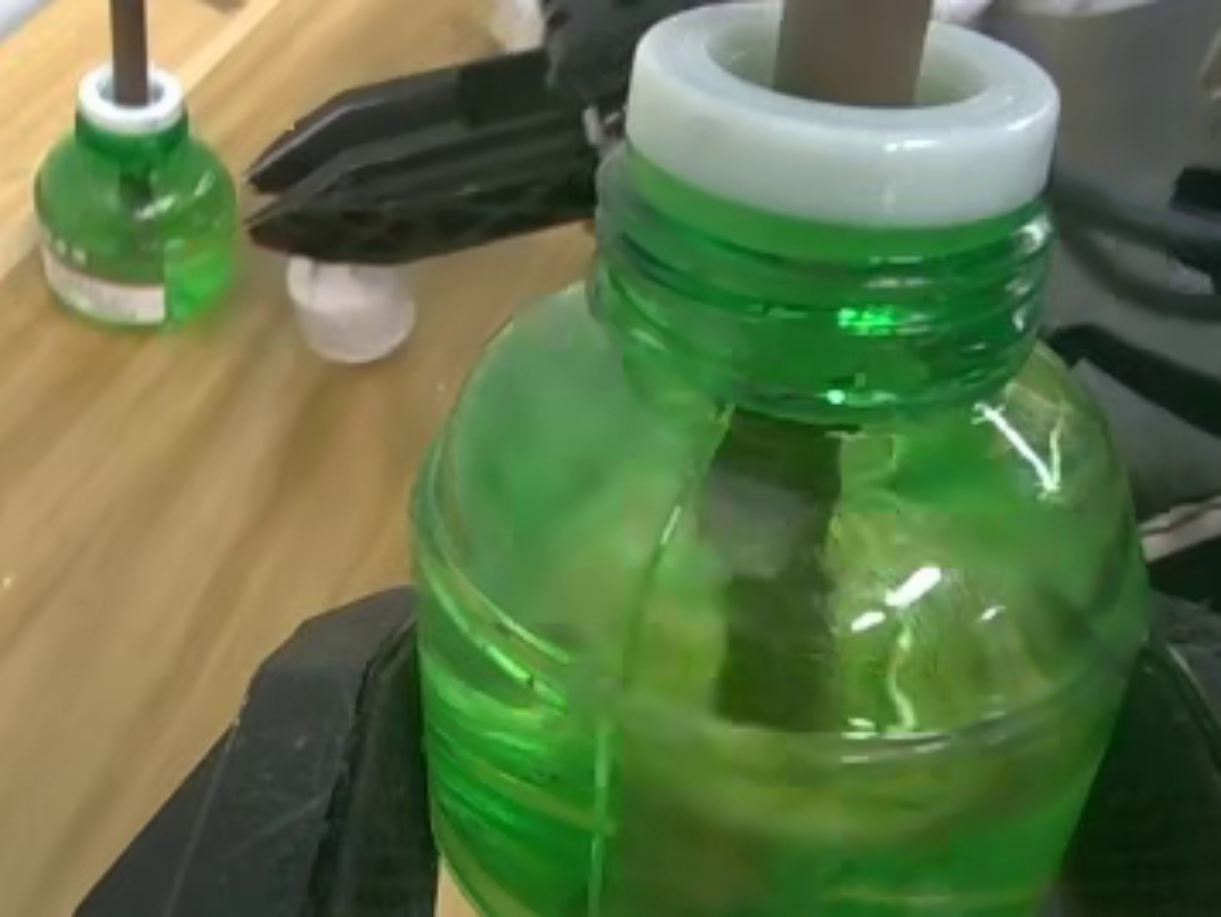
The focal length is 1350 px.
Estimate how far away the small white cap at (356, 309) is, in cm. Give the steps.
Physical size ≈ 2.7 cm
Edges: (295, 309), (415, 309)
Size in the image = 415 - 295 = 120 px
Depth = focal length · physical size / size in the image = 1350 · 2.7 / 120 = 30.4 cm
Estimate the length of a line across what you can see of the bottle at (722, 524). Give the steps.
Physical size ≈ 3.9 cm
Edges: (415, 541), (1125, 503)
Size in the image = √((1125 - 415)² + (541 - 503)²) = 711 px
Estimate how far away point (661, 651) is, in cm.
6.8
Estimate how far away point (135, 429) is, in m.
0.29
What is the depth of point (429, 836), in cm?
8.1
